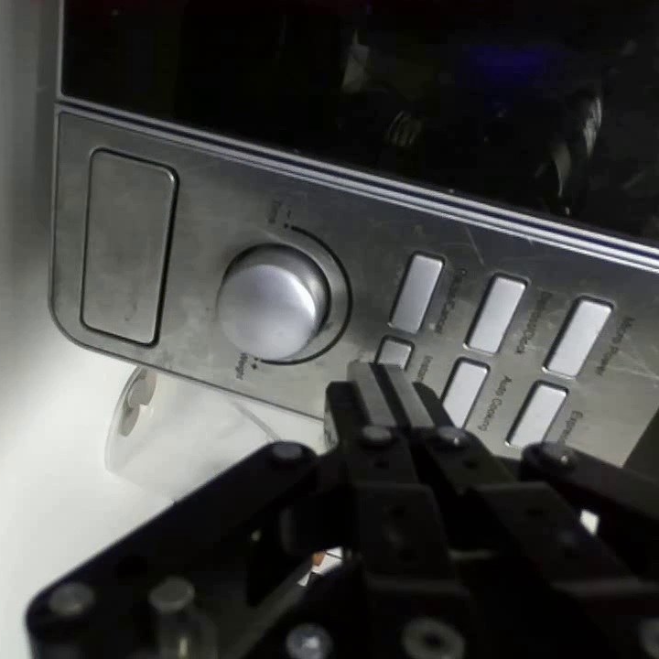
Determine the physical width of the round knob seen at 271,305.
Roughly 2.9 cm.
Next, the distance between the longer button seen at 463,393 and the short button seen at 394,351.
Roughly 2.2 cm.
